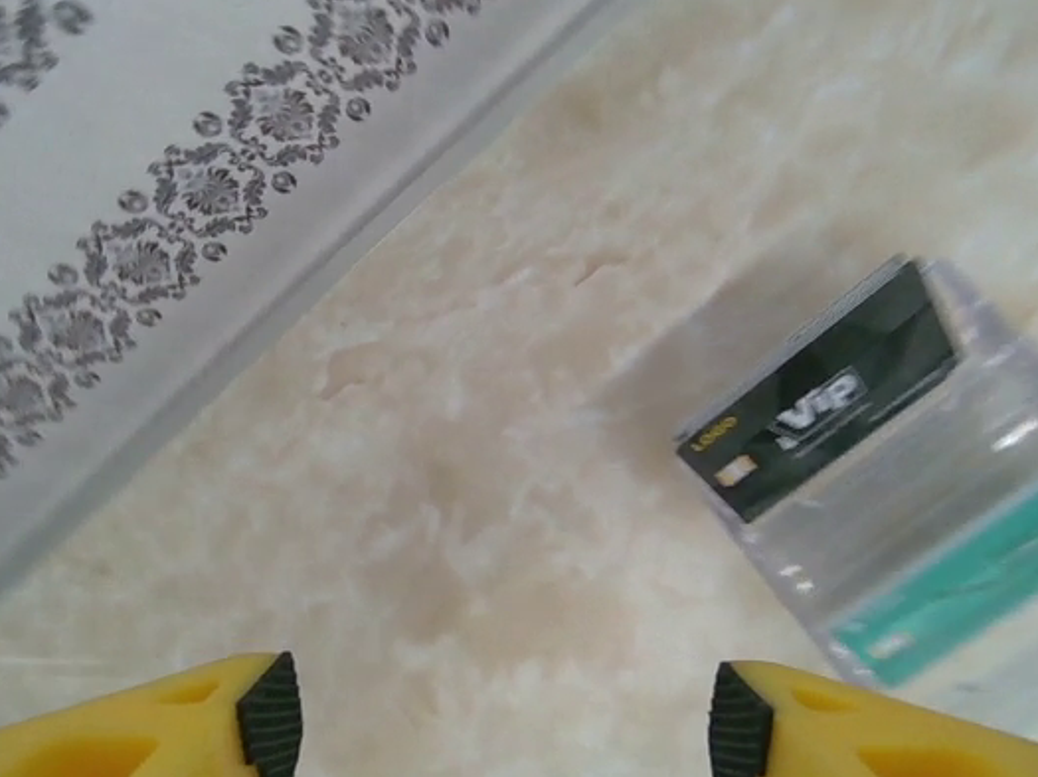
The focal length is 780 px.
Question: Tell me the x, y and z of the black VIP card as seen from the camera, in cm, with x right, y up, z forward.
Answer: (11.3, 1.5, 24.2)

